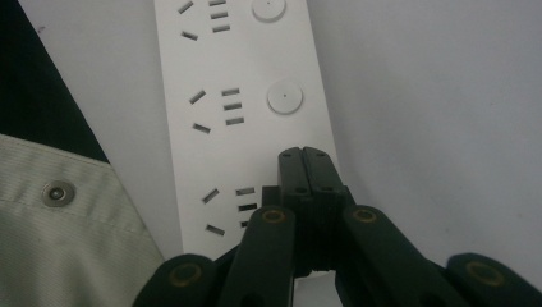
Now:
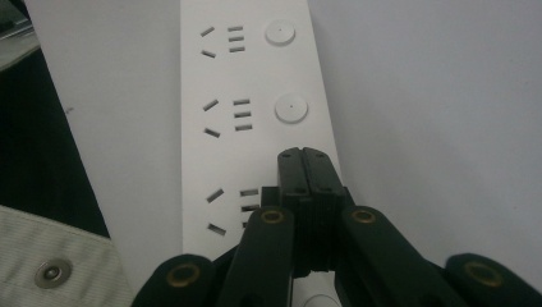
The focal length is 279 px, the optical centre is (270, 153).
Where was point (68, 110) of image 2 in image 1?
[39, 29]
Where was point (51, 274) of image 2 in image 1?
[57, 195]
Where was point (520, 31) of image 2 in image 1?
out of view
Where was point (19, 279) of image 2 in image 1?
[27, 199]
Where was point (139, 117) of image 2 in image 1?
[117, 31]
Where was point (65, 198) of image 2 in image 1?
[57, 125]
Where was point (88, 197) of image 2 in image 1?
[80, 123]
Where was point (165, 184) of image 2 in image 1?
[152, 98]
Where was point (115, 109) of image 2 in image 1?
[90, 24]
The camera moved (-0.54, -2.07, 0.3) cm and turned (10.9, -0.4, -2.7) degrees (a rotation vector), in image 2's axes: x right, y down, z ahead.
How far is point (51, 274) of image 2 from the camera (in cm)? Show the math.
In image 1: (57, 195)
Lens distortion: small
Corrected for the turn = (57, 195) rotated by (-10.9, 0.4, 2.7) degrees = (48, 240)
Parallax in y = 240 - 274 = -34 px
Pixels from centre = 240 - 153 = 87 px
Depth = (focal length * move down - pixels from centre * move ahead) / parallax = (279 * (-2.07) - 87 * 0.3) / (-34) = (-577.53 - 26.1) / (-34) = -603.63 / (-34) = 17.8 cm
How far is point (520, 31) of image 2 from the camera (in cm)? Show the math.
In image 1: out of view, so can't triangulate
Depth by eye: about 16.9 cm
